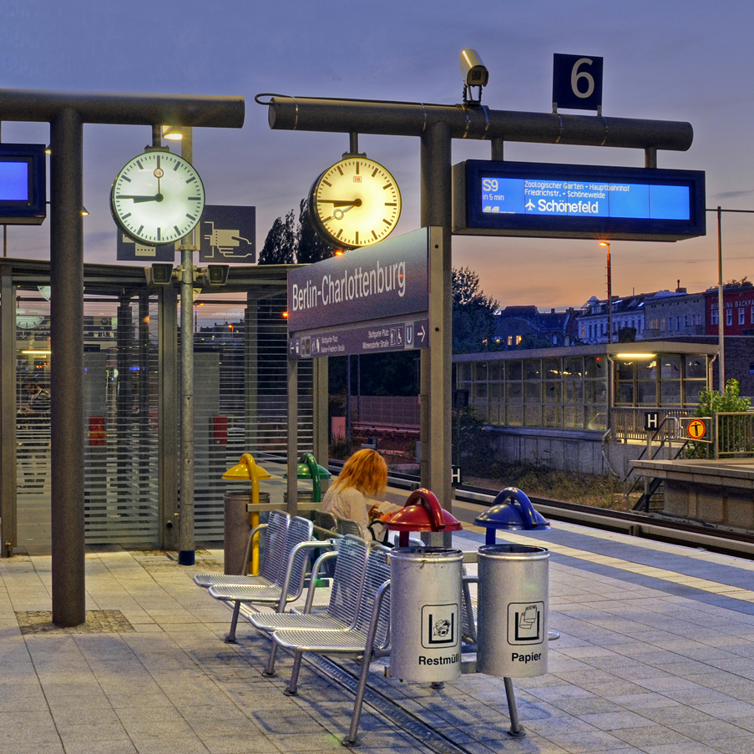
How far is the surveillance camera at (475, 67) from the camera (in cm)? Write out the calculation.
Edges: (467, 48), (481, 86)
Real span ≈ 26.8 cm
Span in pixels = √((481 - 467)² + (86 - 48)²) = 40 px
Focal length ≈ 1120 px
Depth = focal length × real span / span in pixels = 1120 × 26.8 / 40 = 750.4 cm
